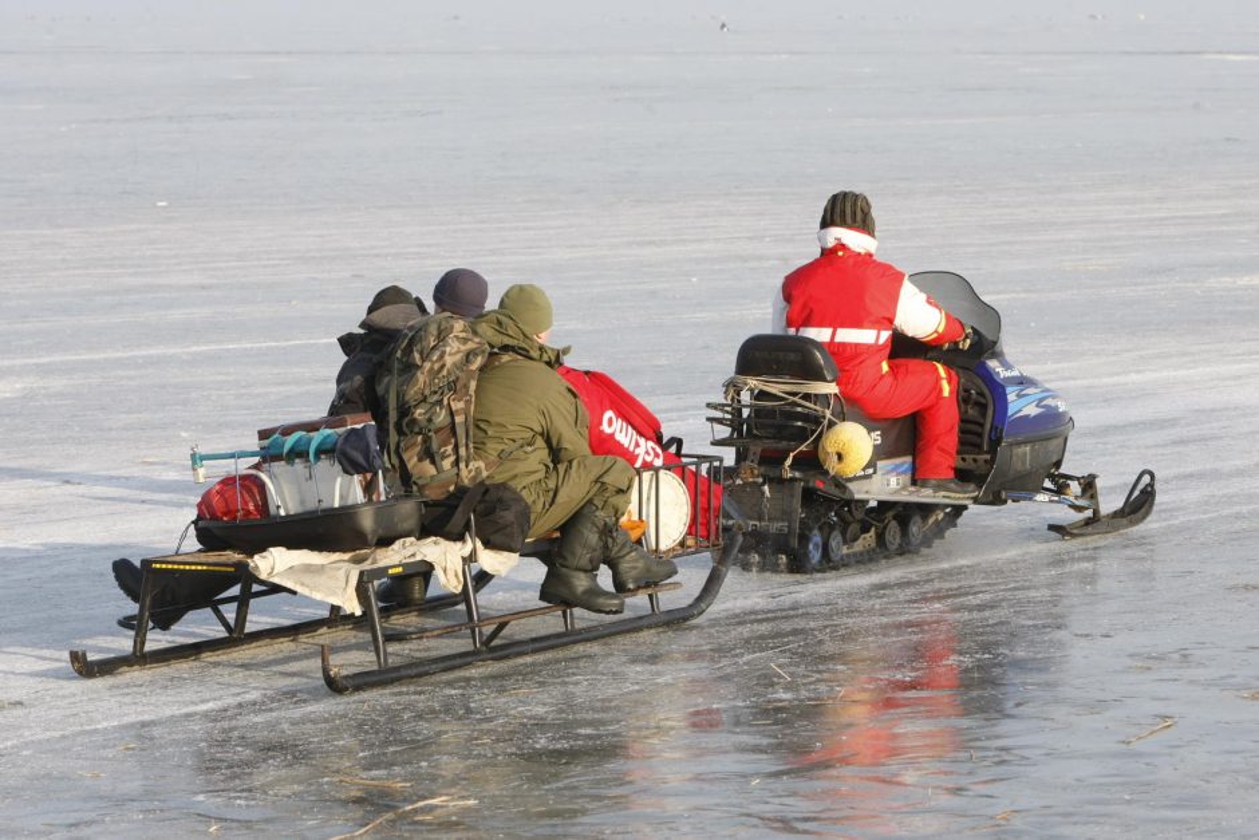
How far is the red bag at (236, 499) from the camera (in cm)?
1318.0
